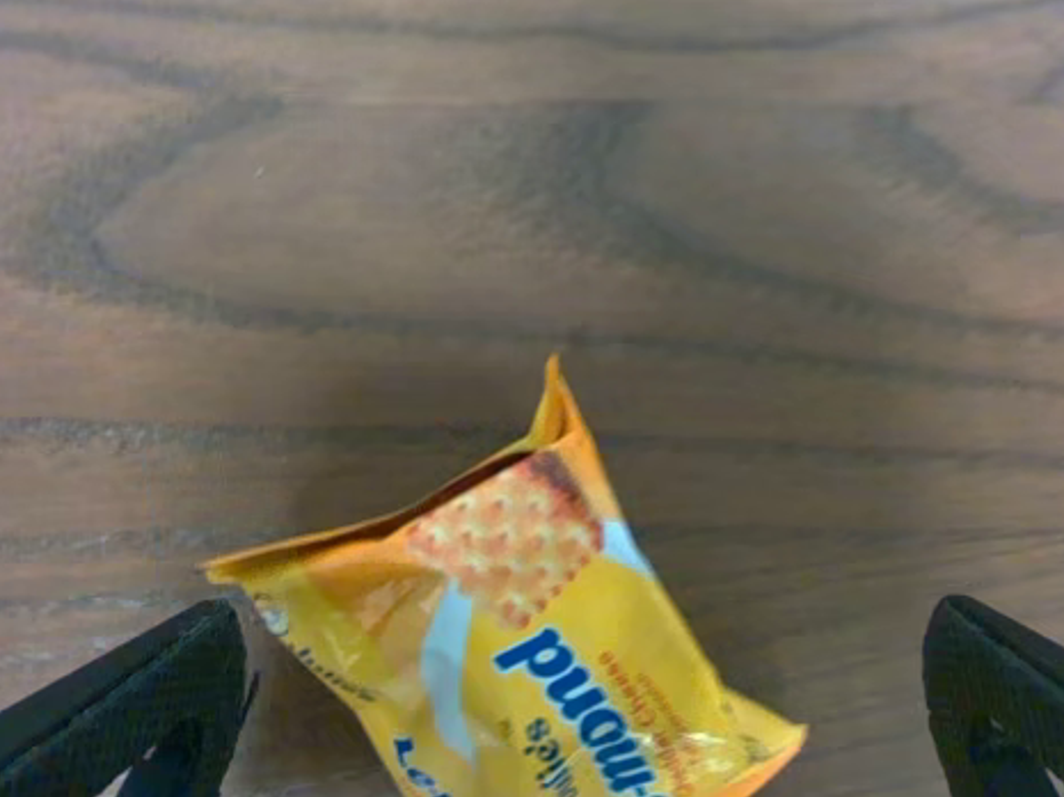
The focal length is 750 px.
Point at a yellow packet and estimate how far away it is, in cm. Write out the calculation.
Pixel: (477, 614)
Edge pixels: (375, 748), (649, 564)
Apparent span = √((649 - 375)² + (748 - 564)²) = 330 px
True span ≈ 4.8 cm
Depth = focal length · true span / apparent span = 750 · 4.8 / 330 = 10.9 cm
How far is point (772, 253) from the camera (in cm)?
15.4
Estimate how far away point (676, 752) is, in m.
0.10
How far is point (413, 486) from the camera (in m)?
0.13
